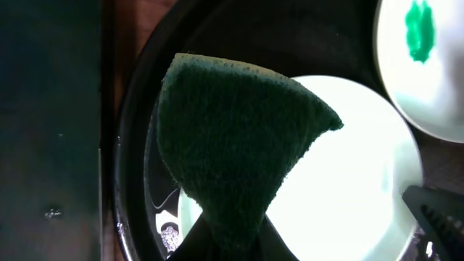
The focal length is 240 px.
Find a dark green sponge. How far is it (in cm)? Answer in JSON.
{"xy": [243, 119], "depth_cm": 6.7}
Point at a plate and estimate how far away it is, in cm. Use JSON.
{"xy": [342, 218], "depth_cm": 18.8}
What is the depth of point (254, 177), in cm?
6.8
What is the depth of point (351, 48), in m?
0.173
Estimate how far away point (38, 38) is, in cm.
14.2
